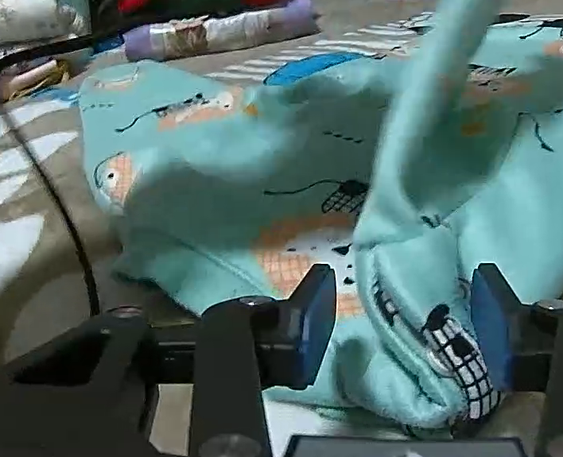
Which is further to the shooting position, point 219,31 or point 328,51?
point 219,31

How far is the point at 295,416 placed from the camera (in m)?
0.150

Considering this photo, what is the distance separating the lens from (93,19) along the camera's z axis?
52.74 inches

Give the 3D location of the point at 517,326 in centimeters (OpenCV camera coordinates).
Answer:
(3.9, 1.7, 9.3)

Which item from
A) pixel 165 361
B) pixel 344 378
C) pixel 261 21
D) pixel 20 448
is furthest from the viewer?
pixel 261 21

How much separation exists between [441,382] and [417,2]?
2.495ft

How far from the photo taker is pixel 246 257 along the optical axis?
0.683 feet

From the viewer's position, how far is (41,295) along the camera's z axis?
234mm

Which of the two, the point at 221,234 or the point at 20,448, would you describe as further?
the point at 221,234

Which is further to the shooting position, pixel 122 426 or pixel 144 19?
pixel 144 19

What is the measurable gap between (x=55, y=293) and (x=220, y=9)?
0.469m

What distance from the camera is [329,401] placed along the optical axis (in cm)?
14.4

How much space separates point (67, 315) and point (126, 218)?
0.167 feet

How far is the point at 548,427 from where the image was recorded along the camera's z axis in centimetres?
6.0

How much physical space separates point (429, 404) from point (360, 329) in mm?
27

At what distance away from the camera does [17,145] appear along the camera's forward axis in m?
0.434

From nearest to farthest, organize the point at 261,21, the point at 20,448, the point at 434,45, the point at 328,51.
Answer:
1. the point at 20,448
2. the point at 434,45
3. the point at 328,51
4. the point at 261,21

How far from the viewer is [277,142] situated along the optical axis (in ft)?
0.938

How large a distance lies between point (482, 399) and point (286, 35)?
1.879 ft

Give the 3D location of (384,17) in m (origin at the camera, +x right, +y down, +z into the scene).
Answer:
(0.121, -0.254, 0.676)

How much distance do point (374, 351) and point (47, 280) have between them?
0.164 metres

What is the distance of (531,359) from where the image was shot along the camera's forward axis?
8.4cm

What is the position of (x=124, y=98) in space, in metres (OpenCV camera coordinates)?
(-0.124, -0.096, 0.441)
